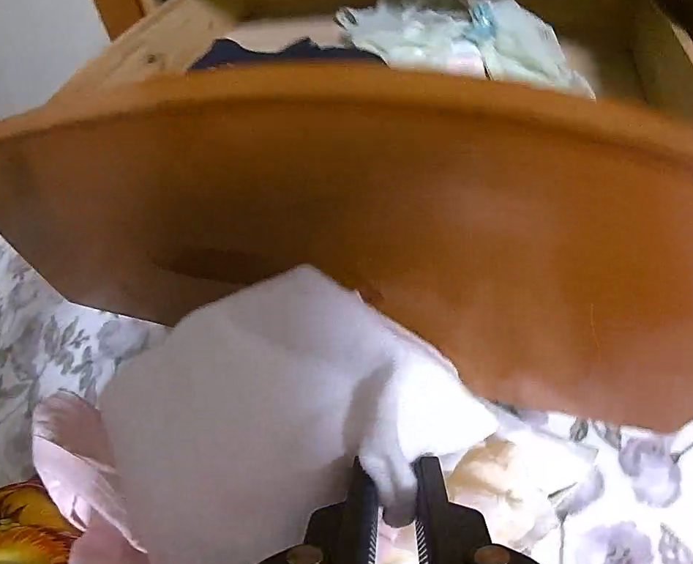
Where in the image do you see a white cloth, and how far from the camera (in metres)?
(248, 414), 0.126 metres

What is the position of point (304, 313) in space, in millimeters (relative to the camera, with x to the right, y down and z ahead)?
(-13, 9, 137)

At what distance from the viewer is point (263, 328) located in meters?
0.137

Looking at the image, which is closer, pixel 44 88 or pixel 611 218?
pixel 611 218

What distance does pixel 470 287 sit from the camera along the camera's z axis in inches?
5.15

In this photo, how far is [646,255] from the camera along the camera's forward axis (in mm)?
94

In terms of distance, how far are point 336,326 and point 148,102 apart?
0.280 ft

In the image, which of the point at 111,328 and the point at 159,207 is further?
the point at 111,328

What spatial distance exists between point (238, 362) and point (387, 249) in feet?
0.186

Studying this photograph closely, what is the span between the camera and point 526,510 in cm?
16.0

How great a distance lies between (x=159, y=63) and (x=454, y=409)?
326 mm

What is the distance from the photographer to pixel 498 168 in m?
0.093

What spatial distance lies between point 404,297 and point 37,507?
0.221 meters

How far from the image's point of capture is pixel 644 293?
10.4 centimetres

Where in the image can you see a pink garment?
(87,494)

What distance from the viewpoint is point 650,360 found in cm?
12.6

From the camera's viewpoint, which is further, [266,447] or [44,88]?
[44,88]

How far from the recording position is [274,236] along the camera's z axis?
14.1cm

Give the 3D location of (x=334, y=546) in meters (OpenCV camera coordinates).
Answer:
(-0.003, 0.052, 0.079)
